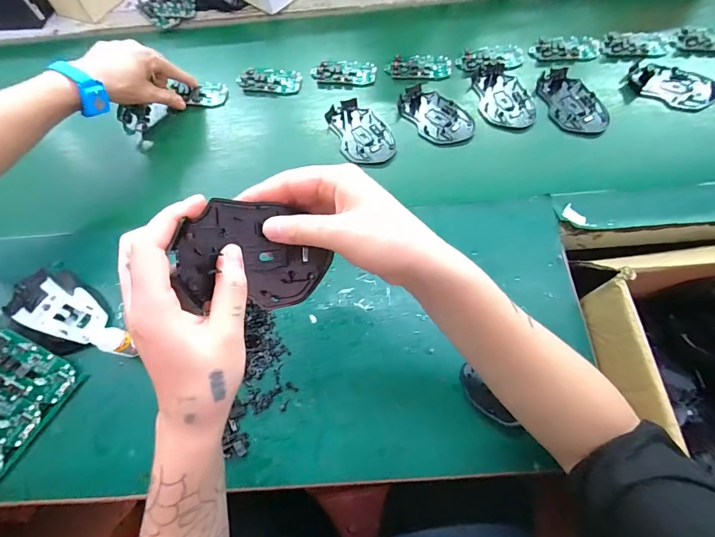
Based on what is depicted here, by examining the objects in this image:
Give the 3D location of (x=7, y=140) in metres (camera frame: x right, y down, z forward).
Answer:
(-0.368, -0.135, 0.391)

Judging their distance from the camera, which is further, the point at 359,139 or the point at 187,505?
the point at 359,139

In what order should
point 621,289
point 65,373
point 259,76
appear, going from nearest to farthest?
point 621,289, point 65,373, point 259,76

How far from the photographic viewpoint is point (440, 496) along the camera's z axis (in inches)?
18.25

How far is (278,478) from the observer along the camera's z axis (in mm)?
369

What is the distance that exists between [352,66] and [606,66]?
378 mm

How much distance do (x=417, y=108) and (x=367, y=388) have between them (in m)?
0.395

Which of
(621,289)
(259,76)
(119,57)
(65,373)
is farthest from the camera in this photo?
(259,76)

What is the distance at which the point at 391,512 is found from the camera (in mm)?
497

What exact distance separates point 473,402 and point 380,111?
40.8 cm

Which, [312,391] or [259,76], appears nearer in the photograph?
[312,391]

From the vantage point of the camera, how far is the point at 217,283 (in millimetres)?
234

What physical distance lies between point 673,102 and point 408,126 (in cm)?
36.5

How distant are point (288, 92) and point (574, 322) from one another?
500 mm

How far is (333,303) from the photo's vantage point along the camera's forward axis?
16.89 inches

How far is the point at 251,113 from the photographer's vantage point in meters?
0.554

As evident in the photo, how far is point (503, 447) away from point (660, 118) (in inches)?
19.61

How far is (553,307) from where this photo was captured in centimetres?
40.8

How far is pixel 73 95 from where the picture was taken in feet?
1.413

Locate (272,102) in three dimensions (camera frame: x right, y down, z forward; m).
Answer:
(-0.128, -0.251, 0.561)

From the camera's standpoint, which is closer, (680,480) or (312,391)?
(680,480)

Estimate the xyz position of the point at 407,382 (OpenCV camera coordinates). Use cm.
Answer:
(5.2, 12.0, 38.8)

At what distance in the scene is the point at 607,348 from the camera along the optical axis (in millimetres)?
376
